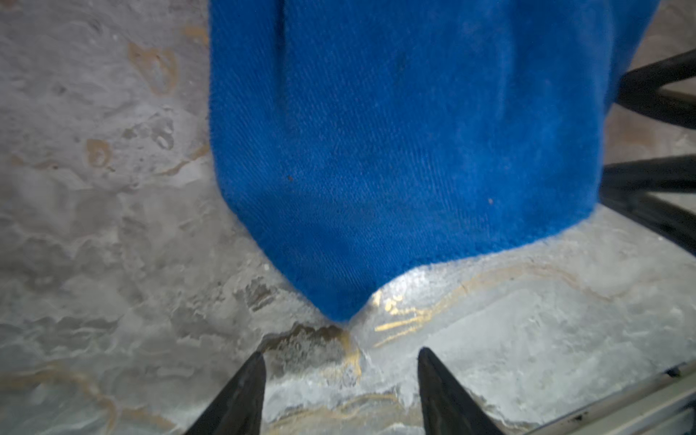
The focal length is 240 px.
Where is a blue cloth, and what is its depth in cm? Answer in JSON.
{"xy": [407, 123], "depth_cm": 7.4}
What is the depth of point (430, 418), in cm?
8.2
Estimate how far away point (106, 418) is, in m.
0.10
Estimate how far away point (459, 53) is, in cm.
7.0
